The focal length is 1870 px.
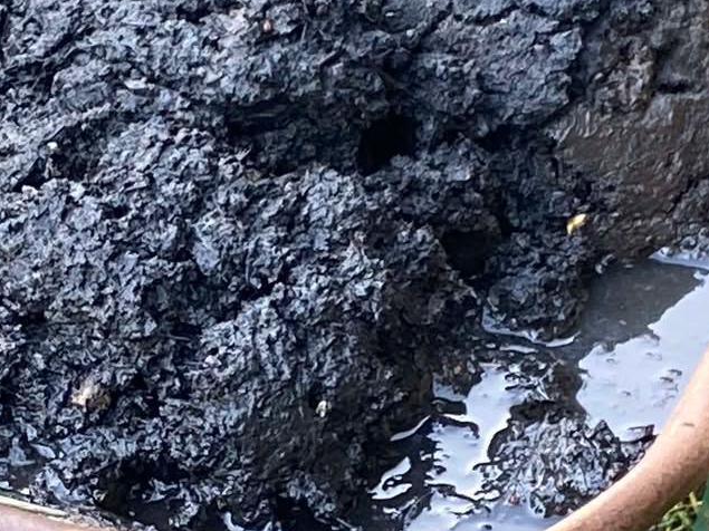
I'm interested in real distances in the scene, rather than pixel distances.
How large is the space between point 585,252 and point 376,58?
245 mm

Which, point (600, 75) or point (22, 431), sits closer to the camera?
point (22, 431)

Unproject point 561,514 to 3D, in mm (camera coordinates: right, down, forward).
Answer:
(147, 179, 1366)

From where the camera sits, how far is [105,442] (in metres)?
1.38

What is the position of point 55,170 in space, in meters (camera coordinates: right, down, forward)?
(-0.24, -0.08, 1.46)

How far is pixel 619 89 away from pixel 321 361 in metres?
0.42

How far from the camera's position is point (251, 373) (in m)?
1.38

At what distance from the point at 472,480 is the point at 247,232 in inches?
10.0

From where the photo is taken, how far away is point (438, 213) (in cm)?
158

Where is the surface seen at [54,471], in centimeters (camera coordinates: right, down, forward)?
(-22, 15, 137)

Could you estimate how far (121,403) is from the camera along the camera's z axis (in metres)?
1.38

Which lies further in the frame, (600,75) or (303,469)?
(600,75)

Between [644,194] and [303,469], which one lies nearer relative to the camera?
[303,469]

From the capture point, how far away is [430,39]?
1.65m

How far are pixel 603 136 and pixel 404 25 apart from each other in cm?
20

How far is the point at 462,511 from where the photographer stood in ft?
4.62

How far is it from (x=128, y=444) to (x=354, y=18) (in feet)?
1.43

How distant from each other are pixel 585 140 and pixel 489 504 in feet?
1.26

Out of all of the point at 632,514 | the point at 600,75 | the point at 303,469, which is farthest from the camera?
the point at 600,75

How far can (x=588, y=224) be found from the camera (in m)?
1.64

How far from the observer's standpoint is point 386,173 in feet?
5.19

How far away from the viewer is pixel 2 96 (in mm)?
1550

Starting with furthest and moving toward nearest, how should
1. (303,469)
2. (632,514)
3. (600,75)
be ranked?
1. (600,75)
2. (303,469)
3. (632,514)
